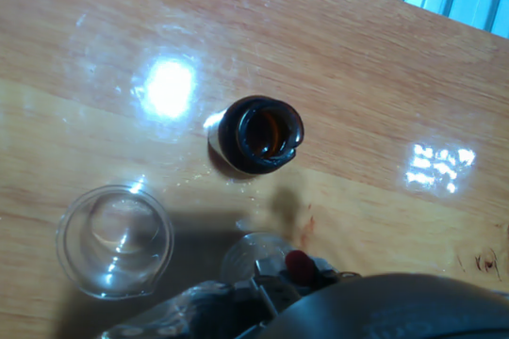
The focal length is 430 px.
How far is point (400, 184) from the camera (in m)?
0.39
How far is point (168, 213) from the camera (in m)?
0.36
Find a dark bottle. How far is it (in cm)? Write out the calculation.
Position in the image: (255, 136)
Edges: (230, 163), (288, 105)
Apparent span = √((288 − 230)² + (163 − 105)²) = 82 px
Actual span ≈ 5.5 cm
Distance = focal length × actual span / apparent span = 430 × 5.5 / 82 = 28.8 cm
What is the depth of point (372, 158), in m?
0.38
